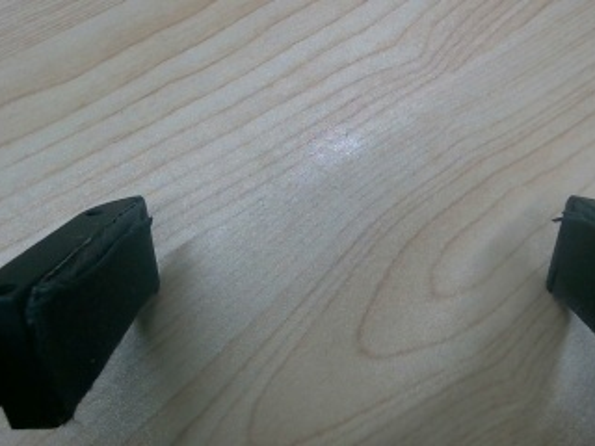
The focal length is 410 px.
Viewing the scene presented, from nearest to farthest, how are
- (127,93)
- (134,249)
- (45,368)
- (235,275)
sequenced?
(45,368), (134,249), (235,275), (127,93)

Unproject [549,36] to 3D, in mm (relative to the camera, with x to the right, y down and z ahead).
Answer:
(79, -59, 121)

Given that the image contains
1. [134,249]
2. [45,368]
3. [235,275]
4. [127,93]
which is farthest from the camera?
[127,93]

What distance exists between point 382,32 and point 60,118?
98mm

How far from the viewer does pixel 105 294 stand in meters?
0.07

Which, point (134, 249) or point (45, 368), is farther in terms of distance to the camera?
point (134, 249)

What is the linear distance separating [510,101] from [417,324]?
71mm

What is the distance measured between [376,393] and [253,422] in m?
0.03

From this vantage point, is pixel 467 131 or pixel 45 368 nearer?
pixel 45 368

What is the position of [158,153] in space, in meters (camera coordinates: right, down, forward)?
(-0.038, -0.019, 0.113)

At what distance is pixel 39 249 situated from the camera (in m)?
0.07

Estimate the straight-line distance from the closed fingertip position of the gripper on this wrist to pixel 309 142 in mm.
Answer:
28

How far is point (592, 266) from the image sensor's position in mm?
69

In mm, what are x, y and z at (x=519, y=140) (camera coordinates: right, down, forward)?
(62, -23, 108)

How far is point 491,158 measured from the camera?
0.11m

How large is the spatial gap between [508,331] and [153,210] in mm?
92

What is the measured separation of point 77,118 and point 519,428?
13.8cm

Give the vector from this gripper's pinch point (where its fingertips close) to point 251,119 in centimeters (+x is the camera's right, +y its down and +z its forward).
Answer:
(-3.0, -3.1, 0.4)

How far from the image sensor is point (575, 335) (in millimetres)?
90

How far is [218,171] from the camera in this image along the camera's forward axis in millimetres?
110

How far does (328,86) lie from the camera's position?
118 mm

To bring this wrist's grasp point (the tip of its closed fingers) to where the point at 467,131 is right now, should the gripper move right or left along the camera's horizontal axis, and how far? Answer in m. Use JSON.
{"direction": "right", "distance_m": 0.031}

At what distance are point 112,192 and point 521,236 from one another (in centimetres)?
10.6

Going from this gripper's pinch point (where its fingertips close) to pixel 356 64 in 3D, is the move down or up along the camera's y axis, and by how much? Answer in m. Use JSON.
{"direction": "up", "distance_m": 0.050}

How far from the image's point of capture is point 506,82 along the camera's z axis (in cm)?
11.5

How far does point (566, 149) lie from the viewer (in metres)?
0.11

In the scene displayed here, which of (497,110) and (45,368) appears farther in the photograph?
(497,110)
